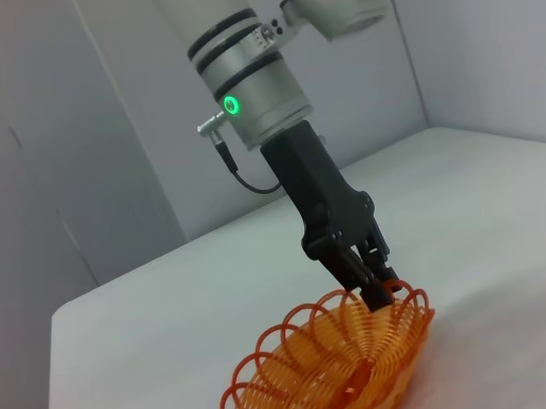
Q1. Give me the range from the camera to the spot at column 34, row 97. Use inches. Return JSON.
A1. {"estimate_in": 44.9}

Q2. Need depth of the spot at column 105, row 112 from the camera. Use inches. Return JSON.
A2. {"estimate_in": 46.5}

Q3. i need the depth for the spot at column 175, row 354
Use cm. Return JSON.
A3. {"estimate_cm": 60.1}

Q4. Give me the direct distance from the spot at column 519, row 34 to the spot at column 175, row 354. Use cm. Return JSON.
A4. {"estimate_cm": 49.3}

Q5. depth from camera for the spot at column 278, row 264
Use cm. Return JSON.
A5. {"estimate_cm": 70.2}

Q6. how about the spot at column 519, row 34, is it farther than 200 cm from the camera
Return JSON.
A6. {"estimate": false}

